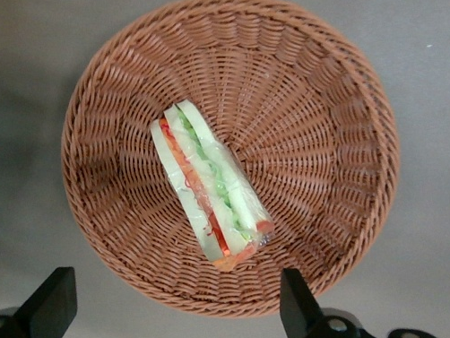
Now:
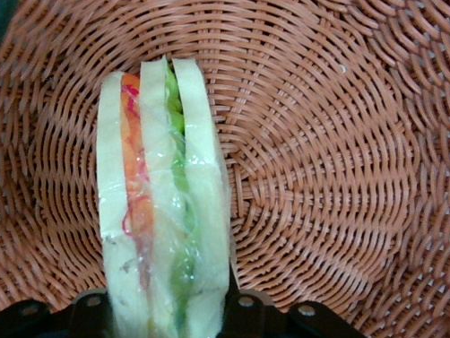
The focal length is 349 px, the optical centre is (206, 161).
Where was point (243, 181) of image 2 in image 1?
[237, 151]
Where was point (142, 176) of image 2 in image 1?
[186, 162]
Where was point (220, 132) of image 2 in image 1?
[215, 129]
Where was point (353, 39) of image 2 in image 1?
[267, 58]
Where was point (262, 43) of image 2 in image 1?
[221, 77]
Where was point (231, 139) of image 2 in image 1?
[223, 131]
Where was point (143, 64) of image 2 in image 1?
[164, 112]
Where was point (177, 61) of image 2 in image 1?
[179, 104]
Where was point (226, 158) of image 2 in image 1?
[223, 142]
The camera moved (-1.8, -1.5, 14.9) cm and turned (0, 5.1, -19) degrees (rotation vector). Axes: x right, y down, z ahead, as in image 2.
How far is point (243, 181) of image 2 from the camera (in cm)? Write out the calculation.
In image 1: (237, 151)
Lens distortion: small
Corrected for the turn = (237, 151) rotated by (0, -5.1, 19) degrees = (208, 157)
Parallax in x = 208 - 243 = -35 px
Pixels from centre = 208 - 206 = 2 px
Depth = (focal length * move right - pixels from centre * move ahead) / parallax = (349 * (-1.8) - 2 * 14.9) / (-35) = (-628.2 - 29.8) / (-35) = -658 / (-35) = 18.8 cm
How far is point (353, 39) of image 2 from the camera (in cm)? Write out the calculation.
In image 1: (267, 58)
Lens distortion: small
Corrected for the turn = (267, 58) rotated by (0, -5.1, 19) degrees = (266, 80)
Parallax in x = 266 - 353 = -87 px
Pixels from centre = 266 - 206 = 60 px
Depth = (focal length * move right - pixels from centre * move ahead) / parallax = (349 * (-1.8) - 60 * 14.9) / (-87) = (-628.2 - 894) / (-87) = -1522.2 / (-87) = 17.5 cm
